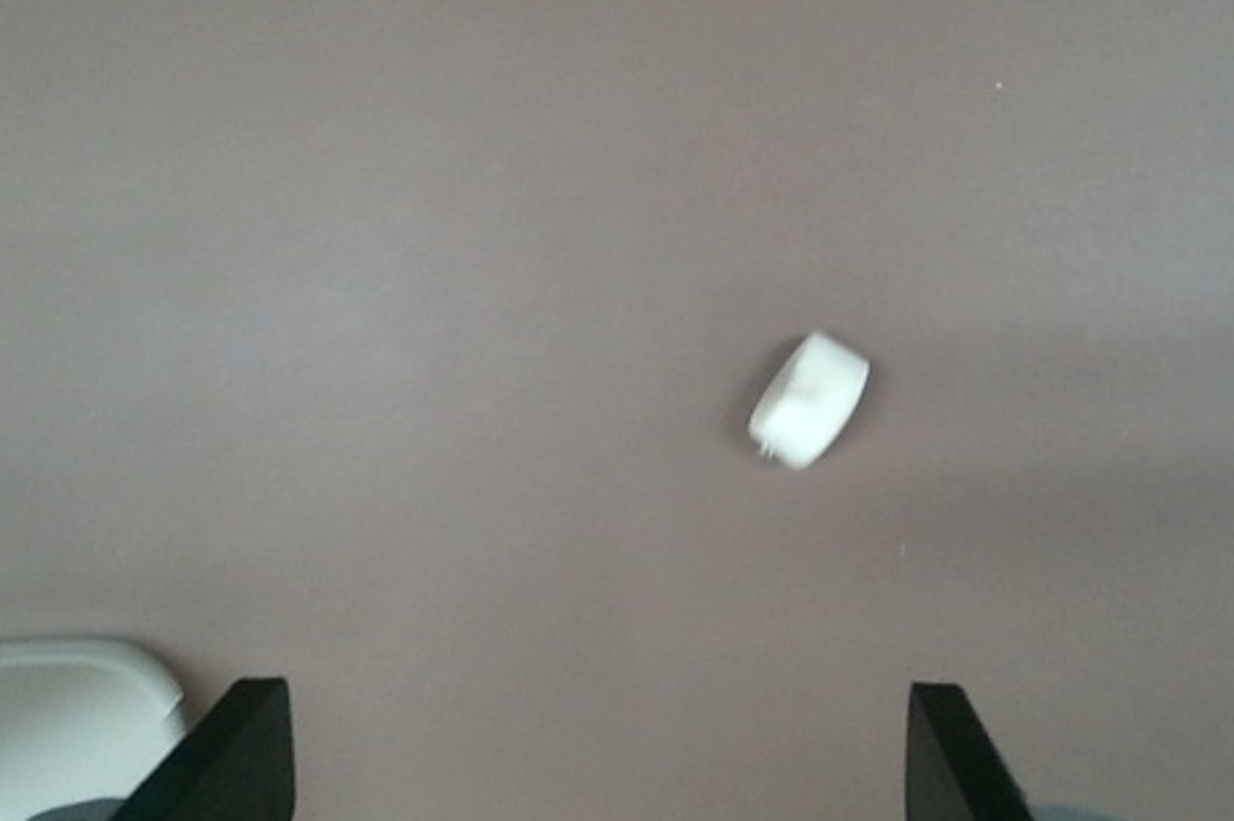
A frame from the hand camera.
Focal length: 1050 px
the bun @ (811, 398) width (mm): 42
